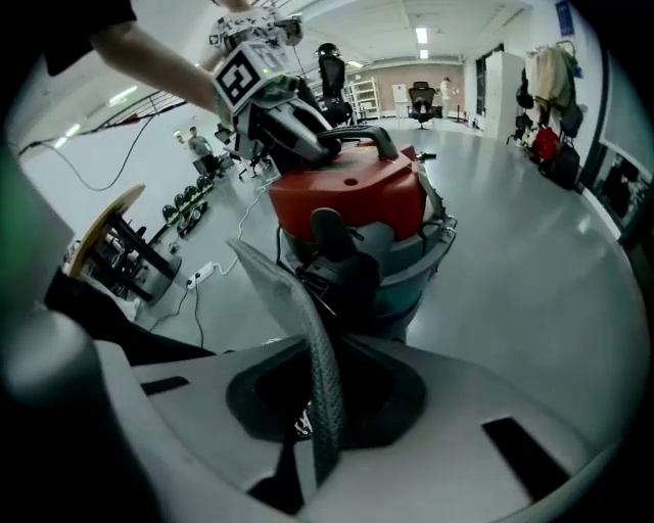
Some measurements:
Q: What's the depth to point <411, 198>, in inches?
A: 5.8 inches
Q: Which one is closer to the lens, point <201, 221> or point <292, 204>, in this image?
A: point <292, 204>
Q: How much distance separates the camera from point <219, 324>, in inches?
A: 23.7 inches
